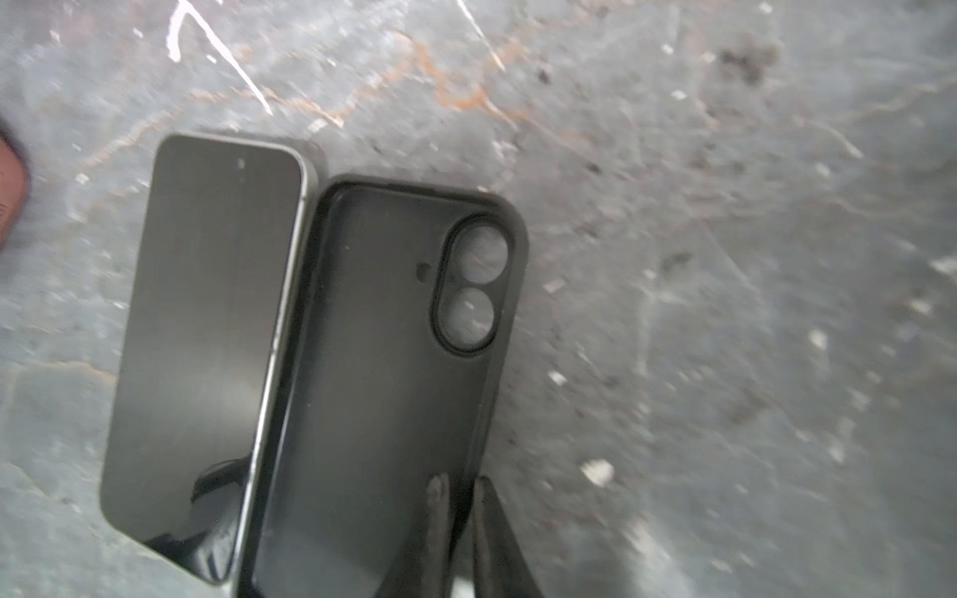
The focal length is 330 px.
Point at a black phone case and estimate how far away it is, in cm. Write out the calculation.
Pixel: (387, 397)
Edges: (282, 378), (490, 419)
Apparent size = √((490 − 282)² + (419 − 378)²) = 212 px
Actual size ≈ 7.4 cm
Distance from the camera = focal length × actual size ÷ apparent size = 330 × 7.4 ÷ 212 = 11.5 cm
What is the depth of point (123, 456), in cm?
13.3
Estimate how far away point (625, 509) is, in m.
0.094
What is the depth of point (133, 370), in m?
0.134
